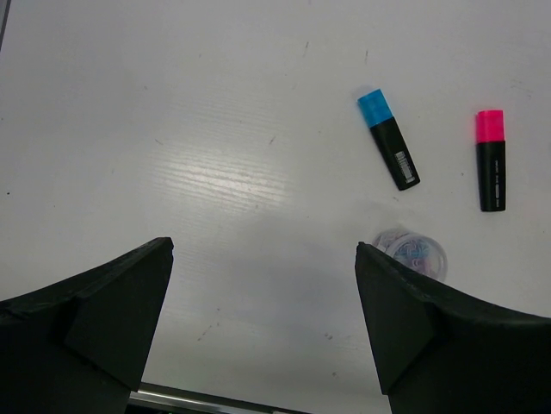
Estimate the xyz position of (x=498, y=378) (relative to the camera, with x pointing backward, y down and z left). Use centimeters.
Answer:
(-5.7, 2.9, -3.8)

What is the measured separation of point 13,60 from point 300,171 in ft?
1.031

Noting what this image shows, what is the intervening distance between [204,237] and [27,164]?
0.640 ft

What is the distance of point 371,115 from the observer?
343 millimetres

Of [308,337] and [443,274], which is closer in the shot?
[443,274]

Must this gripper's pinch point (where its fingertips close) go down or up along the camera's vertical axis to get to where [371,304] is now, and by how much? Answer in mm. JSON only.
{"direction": "down", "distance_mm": 18}

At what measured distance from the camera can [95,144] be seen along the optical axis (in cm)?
34.5

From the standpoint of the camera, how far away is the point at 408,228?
357 mm

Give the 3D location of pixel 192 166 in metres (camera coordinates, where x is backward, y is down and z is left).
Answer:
(-0.349, -0.045, 0.086)

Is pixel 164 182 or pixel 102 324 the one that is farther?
pixel 164 182

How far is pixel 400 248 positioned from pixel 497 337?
0.882ft

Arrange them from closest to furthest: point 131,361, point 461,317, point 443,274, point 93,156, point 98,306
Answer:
point 461,317
point 98,306
point 131,361
point 443,274
point 93,156

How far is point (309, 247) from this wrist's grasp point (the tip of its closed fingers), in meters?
0.209

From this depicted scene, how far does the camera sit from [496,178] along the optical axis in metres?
0.347

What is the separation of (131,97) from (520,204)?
428mm

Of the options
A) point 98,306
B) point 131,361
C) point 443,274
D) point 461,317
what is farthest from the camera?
point 443,274

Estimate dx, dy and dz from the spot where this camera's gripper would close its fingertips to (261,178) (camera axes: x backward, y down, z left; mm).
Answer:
(-202, -50, 9)

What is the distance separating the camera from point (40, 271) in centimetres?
34.2

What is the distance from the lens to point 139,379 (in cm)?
11.7

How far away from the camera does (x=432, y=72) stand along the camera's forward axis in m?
0.358

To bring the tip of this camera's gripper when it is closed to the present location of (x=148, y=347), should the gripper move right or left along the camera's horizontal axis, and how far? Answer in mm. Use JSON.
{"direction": "left", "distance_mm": 41}

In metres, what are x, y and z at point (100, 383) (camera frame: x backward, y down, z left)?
(-0.090, 0.047, 0.047)

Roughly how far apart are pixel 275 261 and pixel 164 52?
0.806ft

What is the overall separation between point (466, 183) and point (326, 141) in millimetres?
157

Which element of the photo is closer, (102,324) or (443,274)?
(102,324)

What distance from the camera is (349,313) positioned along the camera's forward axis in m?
0.354

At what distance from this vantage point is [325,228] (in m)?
0.354
